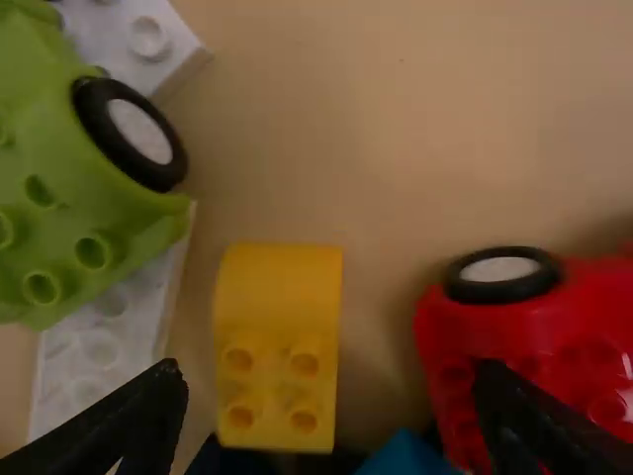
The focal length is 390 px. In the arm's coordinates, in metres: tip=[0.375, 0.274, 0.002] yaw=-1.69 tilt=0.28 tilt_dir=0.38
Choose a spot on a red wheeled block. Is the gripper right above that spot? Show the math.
Red wheeled block: at (534, 346)
Spot straight below the gripper: (328, 377)
Offset right in the picture ≈ 0.048 m
Offset up in the picture ≈ 0.013 m
Picture right, in the arm's axes = (cos(yaw), sin(yaw)) = (cos(-1.69), sin(-1.69)) = (-0.119, -0.993)
Picture up, in the arm's axes = (-sin(yaw), cos(yaw)) = (0.993, -0.119)
Move = offset right × picture right + offset up × picture up = 0.048 × (-0.119, -0.993) + 0.013 × (0.993, -0.119) = (0.007, -0.049) m
Target = tip + move = (0.375, 0.274) + (0.007, -0.049) = (0.382, 0.225) m
Length of the move = √(0.007² + (-0.049)²) = 0.049 m
Lined up (within 0.02 m)? 0.049 ≥ 0.02, so no
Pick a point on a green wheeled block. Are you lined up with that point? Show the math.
Green wheeled block: at (89, 187)
Spot straight below the gripper: (328, 377)
Offset right in the picture ≈ -0.043 m
Offset up in the picture ≈ 0.049 m
Picture right, in the arm's axes = (cos(yaw), sin(yaw)) = (cos(-1.69), sin(-1.69)) = (-0.119, -0.993)
Picture up, in the arm's axes = (-sin(yaw), cos(yaw)) = (0.993, -0.119)
Move = offset right × picture right + offset up × picture up = -0.043 × (-0.119, -0.993) + 0.049 × (0.993, -0.119) = (0.054, 0.037) m
Target = tip + move = (0.375, 0.274) + (0.054, 0.037) = (0.429, 0.311) m
Length of the move = √(0.054² + 0.037²) = 0.065 m
Lined up (within 0.02 m)? 0.065 ≥ 0.02, so no
